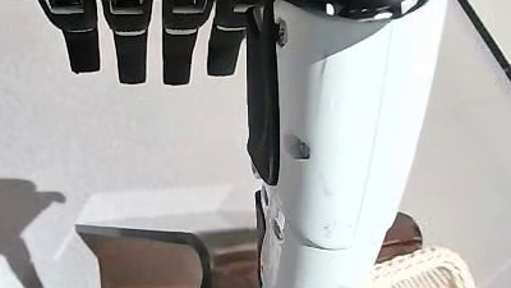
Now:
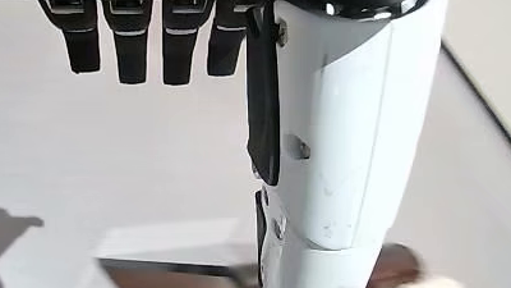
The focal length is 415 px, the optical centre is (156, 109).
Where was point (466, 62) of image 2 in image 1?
[486, 27]
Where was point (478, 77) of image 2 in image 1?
[498, 44]
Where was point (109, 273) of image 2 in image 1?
[87, 240]
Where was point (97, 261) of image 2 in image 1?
[76, 228]
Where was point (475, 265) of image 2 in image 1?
[484, 238]
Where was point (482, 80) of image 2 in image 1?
[502, 46]
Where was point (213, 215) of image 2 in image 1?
[203, 182]
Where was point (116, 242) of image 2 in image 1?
[96, 208]
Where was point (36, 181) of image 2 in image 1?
[10, 143]
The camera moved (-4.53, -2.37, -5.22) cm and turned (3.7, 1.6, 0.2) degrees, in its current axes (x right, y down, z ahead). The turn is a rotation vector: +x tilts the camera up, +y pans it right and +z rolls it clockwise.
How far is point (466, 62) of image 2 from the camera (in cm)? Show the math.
Match in image 1: (486, 27)
Lens distortion: small
Corrected for the turn = (486, 27) rotated by (-3.7, -1.6, -0.2) degrees = (464, 55)
Shift in y = 55 - 62 = -7 px, too small to triangulate
Estimated depth ~ 178.2 cm
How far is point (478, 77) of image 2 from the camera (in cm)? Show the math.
Match in image 1: (498, 44)
Lens distortion: small
Corrected for the turn = (498, 44) rotated by (-3.7, -1.6, -0.2) degrees = (476, 71)
Shift in y = 71 - 77 = -6 px, too small to triangulate
Estimated depth ~ 176.7 cm
